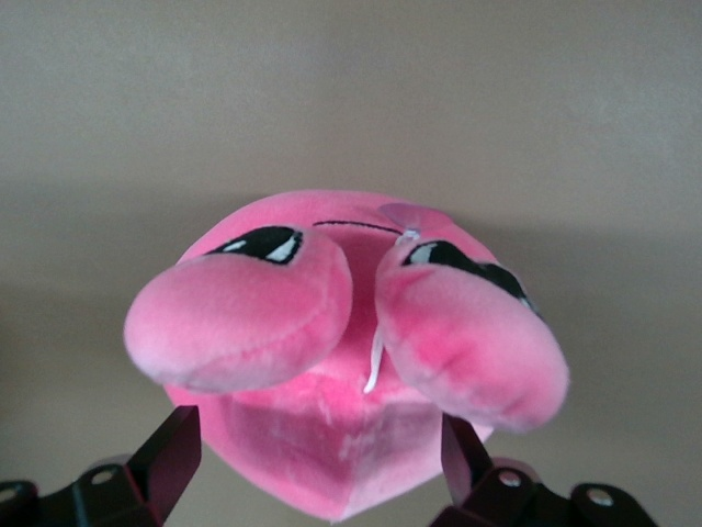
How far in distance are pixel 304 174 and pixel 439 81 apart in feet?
0.32

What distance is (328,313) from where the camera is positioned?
0.11 meters

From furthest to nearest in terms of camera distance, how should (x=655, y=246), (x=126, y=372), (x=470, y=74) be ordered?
(x=126, y=372)
(x=655, y=246)
(x=470, y=74)

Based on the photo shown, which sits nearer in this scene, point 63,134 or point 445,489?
point 63,134

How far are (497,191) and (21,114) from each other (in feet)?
0.97

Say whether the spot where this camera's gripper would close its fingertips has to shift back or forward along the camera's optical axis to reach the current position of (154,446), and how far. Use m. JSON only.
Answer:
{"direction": "back", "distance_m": 0.043}

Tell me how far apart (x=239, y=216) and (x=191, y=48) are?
108 millimetres

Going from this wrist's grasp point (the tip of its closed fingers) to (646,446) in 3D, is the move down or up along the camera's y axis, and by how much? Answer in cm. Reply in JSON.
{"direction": "down", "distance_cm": 7.2}

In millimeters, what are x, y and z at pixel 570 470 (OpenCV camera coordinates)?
(162, 153, 313)

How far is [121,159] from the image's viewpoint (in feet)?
0.86

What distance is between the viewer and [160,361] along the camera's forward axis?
0.09 metres

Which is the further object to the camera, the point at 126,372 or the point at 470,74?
the point at 126,372

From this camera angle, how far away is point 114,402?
0.31 metres

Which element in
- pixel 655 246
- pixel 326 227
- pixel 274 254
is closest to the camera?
pixel 274 254

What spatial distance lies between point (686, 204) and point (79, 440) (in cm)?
45.1

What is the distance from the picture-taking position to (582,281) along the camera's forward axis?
27.5 cm

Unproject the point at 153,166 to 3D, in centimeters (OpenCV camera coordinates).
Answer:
(-12.5, -6.2, 26.3)

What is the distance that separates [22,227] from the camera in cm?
27.5

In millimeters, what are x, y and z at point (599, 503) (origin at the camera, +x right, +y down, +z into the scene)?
(55, 53, 94)

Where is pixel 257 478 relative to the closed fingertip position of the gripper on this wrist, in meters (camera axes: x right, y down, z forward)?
(-0.027, 0.024, 0.002)

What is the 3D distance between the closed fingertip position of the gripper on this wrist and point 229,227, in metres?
0.11

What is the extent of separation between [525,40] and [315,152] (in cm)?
13.6

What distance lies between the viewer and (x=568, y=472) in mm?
314

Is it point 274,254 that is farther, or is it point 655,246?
point 655,246

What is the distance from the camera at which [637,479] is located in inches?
12.34

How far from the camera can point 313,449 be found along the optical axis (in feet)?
0.50

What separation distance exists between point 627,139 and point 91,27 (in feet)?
1.06
